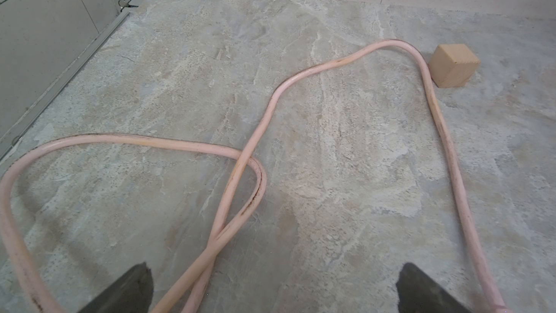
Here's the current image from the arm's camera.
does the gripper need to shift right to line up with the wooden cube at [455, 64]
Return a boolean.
True
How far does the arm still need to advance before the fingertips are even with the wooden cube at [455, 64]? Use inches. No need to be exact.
The wooden cube at [455, 64] is 7 in ahead.
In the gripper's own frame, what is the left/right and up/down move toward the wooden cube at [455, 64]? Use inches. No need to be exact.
Move the gripper 7 in to the right and 1 in up.
